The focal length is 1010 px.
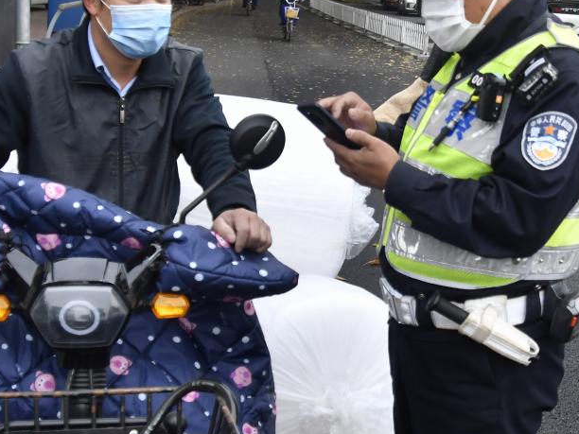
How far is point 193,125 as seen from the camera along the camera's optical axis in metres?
2.86

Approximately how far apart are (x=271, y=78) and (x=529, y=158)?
15.0 metres

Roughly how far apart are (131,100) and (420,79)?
970 millimetres

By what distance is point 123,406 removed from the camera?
6.13 feet

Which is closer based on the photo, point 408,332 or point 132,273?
point 132,273

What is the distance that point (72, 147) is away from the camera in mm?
2771

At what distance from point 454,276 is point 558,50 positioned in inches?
22.1

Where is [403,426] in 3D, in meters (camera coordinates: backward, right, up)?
(-2.68, 0.30, -0.55)

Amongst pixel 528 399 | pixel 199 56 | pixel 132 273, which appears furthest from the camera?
pixel 199 56

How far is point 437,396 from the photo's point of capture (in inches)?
98.0

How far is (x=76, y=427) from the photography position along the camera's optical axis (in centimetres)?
194

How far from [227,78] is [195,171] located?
13.6m

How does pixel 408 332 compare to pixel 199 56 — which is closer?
pixel 408 332

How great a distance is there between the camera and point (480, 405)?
2430 millimetres

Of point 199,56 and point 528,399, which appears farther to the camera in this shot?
point 199,56

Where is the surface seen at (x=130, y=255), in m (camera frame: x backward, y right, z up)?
(-2.23, -0.35, -0.09)

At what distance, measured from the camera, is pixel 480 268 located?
7.72 ft

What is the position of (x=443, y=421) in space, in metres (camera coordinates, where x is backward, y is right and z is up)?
(-2.49, 0.37, -0.50)

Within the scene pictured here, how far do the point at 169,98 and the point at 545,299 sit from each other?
1.18 metres

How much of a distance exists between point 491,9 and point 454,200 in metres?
0.47

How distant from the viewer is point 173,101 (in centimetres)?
288

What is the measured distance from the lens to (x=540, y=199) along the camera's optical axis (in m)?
2.17

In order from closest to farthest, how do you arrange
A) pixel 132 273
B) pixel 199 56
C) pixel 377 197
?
pixel 132 273
pixel 199 56
pixel 377 197
